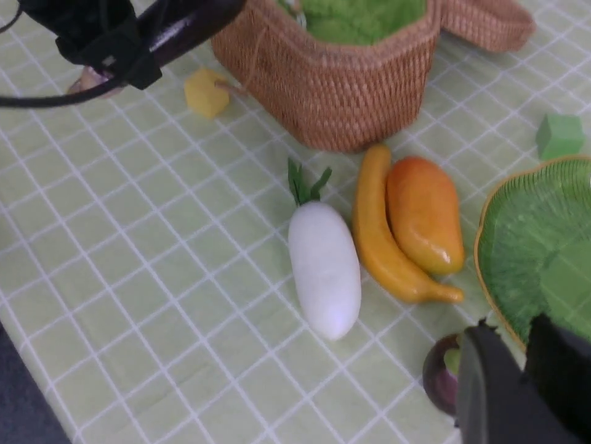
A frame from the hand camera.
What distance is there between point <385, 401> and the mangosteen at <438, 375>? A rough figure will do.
0.06 m
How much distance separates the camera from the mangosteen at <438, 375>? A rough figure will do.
0.43 m
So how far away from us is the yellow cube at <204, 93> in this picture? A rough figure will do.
0.62 m
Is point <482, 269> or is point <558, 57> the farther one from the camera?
point <558, 57>
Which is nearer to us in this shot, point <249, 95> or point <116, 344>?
point <116, 344>
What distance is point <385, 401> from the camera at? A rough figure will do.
0.46 m
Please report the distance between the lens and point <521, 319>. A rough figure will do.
0.50 m
